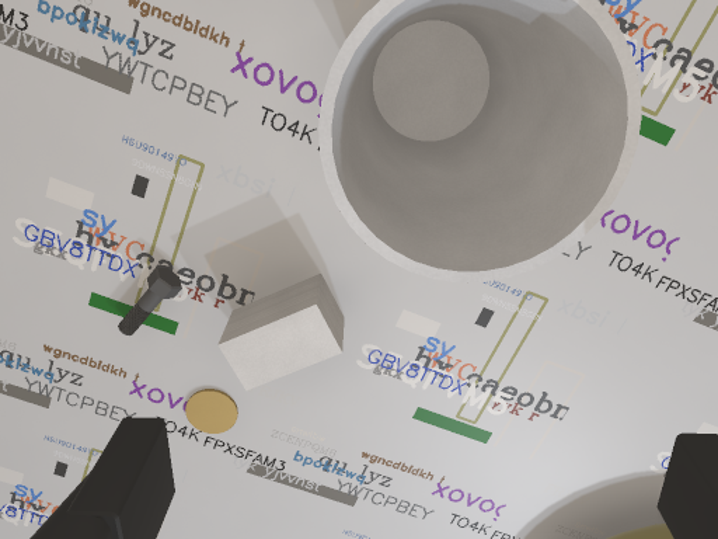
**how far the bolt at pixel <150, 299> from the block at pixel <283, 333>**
0.064 meters

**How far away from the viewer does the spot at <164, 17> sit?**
0.235 meters

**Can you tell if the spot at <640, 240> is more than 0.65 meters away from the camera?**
No

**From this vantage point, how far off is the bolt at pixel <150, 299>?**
0.270 meters

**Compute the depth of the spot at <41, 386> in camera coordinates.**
0.300 meters

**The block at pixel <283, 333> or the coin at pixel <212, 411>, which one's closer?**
The block

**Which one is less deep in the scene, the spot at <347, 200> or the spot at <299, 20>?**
The spot at <347, 200>

